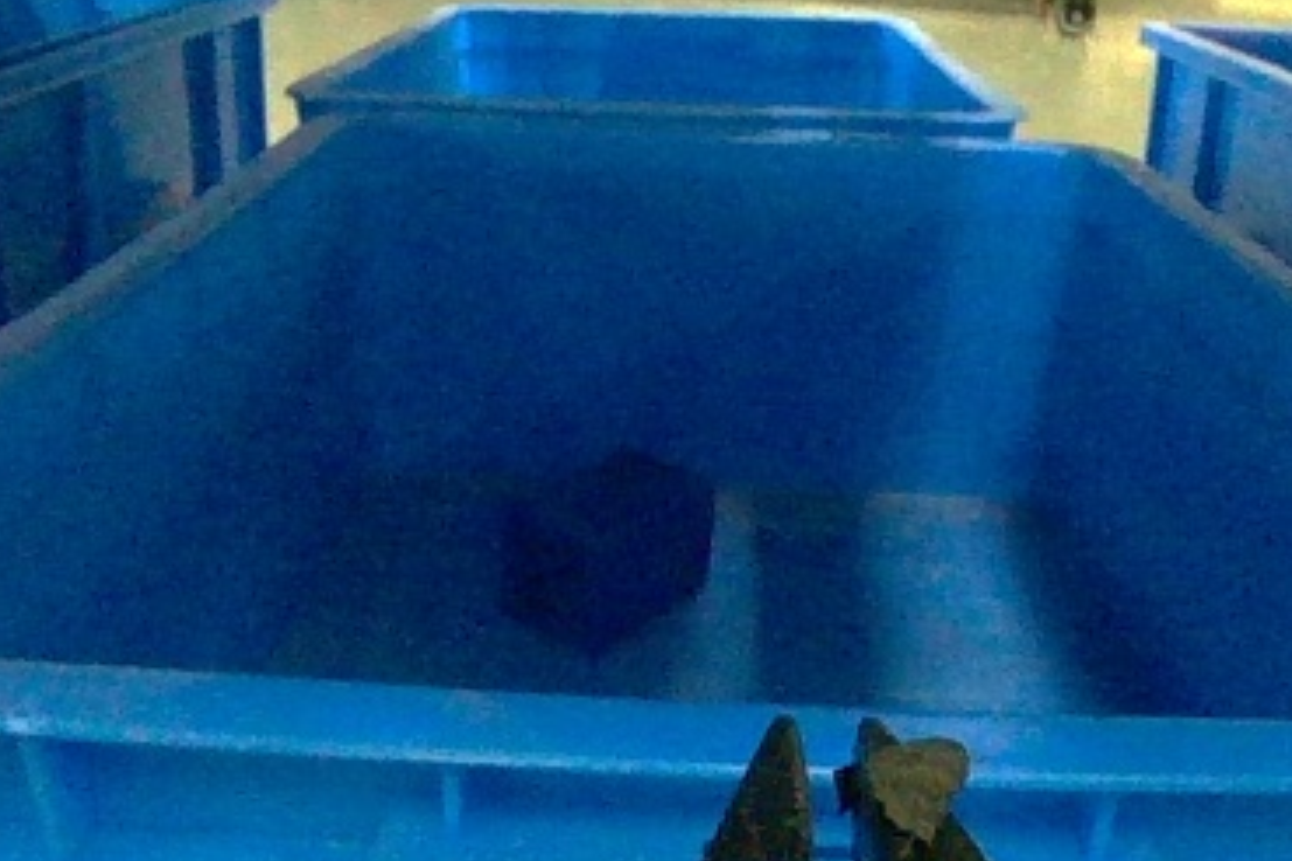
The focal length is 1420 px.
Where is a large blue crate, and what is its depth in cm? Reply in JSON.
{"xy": [638, 57], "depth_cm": 98.5}
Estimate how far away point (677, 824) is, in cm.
18.3
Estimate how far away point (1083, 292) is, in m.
0.552
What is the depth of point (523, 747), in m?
0.172
